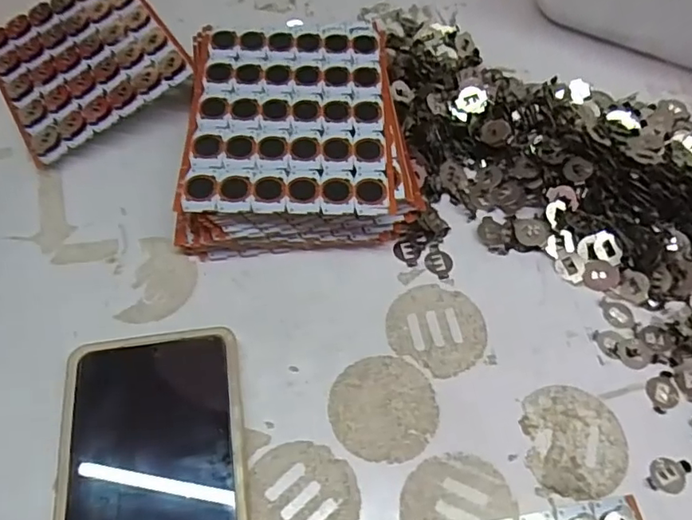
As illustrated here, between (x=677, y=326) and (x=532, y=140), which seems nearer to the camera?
(x=677, y=326)

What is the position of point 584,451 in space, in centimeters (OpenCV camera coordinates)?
(11.8, 9.5, 27.6)

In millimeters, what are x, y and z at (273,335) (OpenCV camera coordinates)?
(-39, 41, 301)

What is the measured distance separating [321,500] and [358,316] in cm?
9.7

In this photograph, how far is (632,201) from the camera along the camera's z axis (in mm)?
331

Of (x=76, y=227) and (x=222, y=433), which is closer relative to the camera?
(x=222, y=433)

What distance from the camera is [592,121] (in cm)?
36.8

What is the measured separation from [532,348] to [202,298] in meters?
0.184

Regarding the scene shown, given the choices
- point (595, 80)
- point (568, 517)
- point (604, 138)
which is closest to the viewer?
point (568, 517)

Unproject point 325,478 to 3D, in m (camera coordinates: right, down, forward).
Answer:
(-0.010, 0.104, 0.264)

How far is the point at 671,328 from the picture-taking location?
310 mm

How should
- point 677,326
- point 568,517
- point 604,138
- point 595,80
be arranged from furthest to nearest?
1. point 595,80
2. point 604,138
3. point 677,326
4. point 568,517

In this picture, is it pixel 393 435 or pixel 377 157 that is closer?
pixel 393 435

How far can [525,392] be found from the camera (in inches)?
11.43

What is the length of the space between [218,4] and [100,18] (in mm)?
97

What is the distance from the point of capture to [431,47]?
406mm

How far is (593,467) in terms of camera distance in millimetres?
272

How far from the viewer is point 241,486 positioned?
0.248 m

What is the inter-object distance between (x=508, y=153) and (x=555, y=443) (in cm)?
18.6

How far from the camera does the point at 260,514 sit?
0.256 metres

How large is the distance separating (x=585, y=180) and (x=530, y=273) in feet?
0.230

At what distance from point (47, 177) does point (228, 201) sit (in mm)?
136

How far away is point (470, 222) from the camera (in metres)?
0.342
